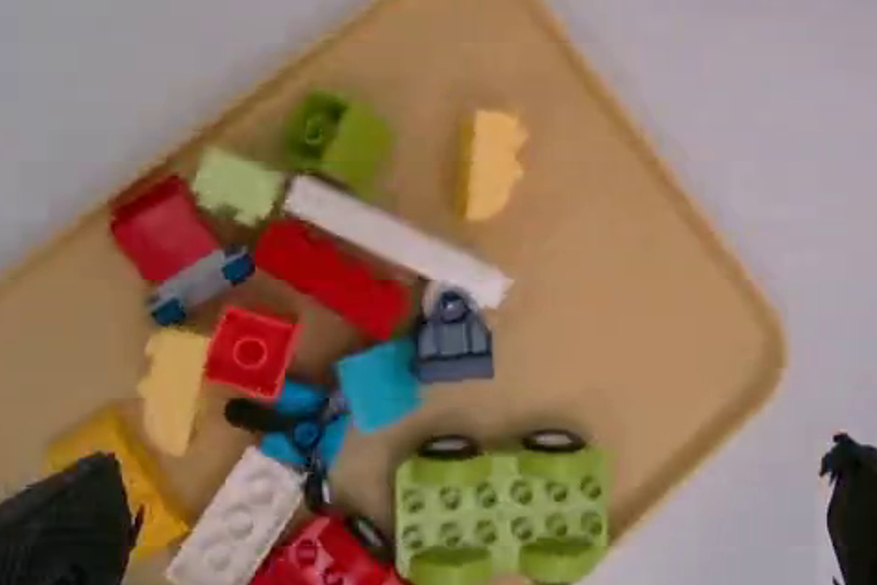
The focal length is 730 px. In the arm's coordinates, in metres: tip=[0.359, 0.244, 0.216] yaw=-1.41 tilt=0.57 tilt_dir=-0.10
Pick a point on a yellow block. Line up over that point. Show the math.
Yellow block: at (102, 434)
Spot straight below the gripper: (398, 353)
Gap right in the picture ~ -0.123 m
Gap up in the picture ~ -0.033 m
Picture right, in the arm's axes = (cos(yaw), sin(yaw)) = (cos(-1.41), sin(-1.41)) = (0.160, -0.987)
Picture up, in the arm's axes = (-sin(yaw), cos(yaw)) = (0.987, 0.160)
Move = gap right * picture right + gap up * picture up = -0.123 * (0.160, -0.987) + (-0.033) * (0.987, 0.160) = (-0.052, 0.116) m
Goal = tip + move = (0.359, 0.244) + (-0.052, 0.116) = (0.307, 0.360) m
Distance to move = sqrt((-0.052)**2 + 0.116**2) = 0.127 m
Already lined up (within 0.02 m)? 0.127 >= 0.02, so no
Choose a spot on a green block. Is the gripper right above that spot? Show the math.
Green block: at (337, 141)
Spot straight below the gripper: (398, 353)
Gap right in the picture ~ -0.026 m
Gap up in the picture ~ 0.089 m
Picture right, in the arm's axes = (cos(yaw), sin(yaw)) = (cos(-1.41), sin(-1.41)) = (0.160, -0.987)
Picture up, in the arm's axes = (-sin(yaw), cos(yaw)) = (0.987, 0.160)
Move = gap right * picture right + gap up * picture up = -0.026 * (0.160, -0.987) + 0.089 * (0.987, 0.160) = (0.084, 0.040) m
Goal = tip + move = (0.359, 0.244) + (0.084, 0.040) = (0.443, 0.284) m
Distance to move = sqrt(0.084**2 + 0.040**2) = 0.093 m
Lined up (within 0.02 m)? 0.093 >= 0.02, so no
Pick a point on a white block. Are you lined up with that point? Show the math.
White block: at (370, 228)
Spot straight below the gripper: (398, 353)
Gap right in the picture ~ -0.012 m
Gap up in the picture ~ 0.053 m
Picture right, in the arm's axes = (cos(yaw), sin(yaw)) = (cos(-1.41), sin(-1.41)) = (0.160, -0.987)
Picture up, in the arm's axes = (-sin(yaw), cos(yaw)) = (0.987, 0.160)
Move = gap right * picture right + gap up * picture up = -0.012 * (0.160, -0.987) + 0.053 * (0.987, 0.160) = (0.050, 0.020) m
Goal = tip + move = (0.359, 0.244) + (0.050, 0.020) = (0.409, 0.264) m
Distance to move = sqrt(0.050**2 + 0.020**2) = 0.054 m
Lined up (within 0.02 m)? 0.054 >= 0.02, so no
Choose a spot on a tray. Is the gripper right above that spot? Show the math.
Tray: at (637, 339)
Spot straight below the gripper: (398, 353)
Gap right in the picture ~ 0.117 m
Gap up in the picture ~ 0.003 m
Picture right, in the arm's axes = (cos(yaw), sin(yaw)) = (cos(-1.41), sin(-1.41)) = (0.160, -0.987)
Picture up, in the arm's axes = (-sin(yaw), cos(yaw)) = (0.987, 0.160)
Move = gap right * picture right + gap up * picture up = 0.117 * (0.160, -0.987) + 0.003 * (0.987, 0.160) = (0.022, -0.115) m
Goal = tip + move = (0.359, 0.244) + (0.022, -0.115) = (0.381, 0.129) m
Distance to move = sqrt(0.022**2 + (-0.115)**2) = 0.117 m
Lined up (within 0.02 m)? 0.117 >= 0.02, so no
